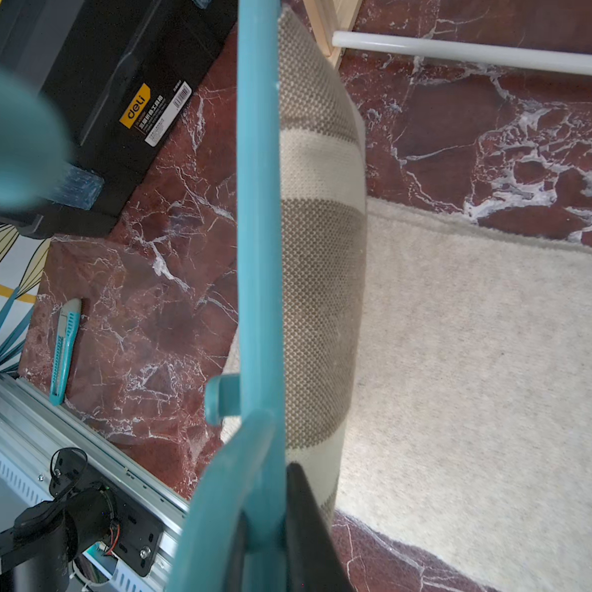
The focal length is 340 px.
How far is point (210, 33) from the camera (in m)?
0.40
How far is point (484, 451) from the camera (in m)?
0.30
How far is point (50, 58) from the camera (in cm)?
30.9
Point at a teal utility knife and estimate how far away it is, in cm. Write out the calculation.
Position in the image: (67, 327)
Endpoints: (55, 405), (72, 299)
Size in pixels = sqrt((72 - 55)^2 + (405 - 299)^2) = 107 px
Actual size: about 15.5 cm
Depth = focal length * actual size / size in pixels = 340 * 15.5 / 107 = 49.3 cm
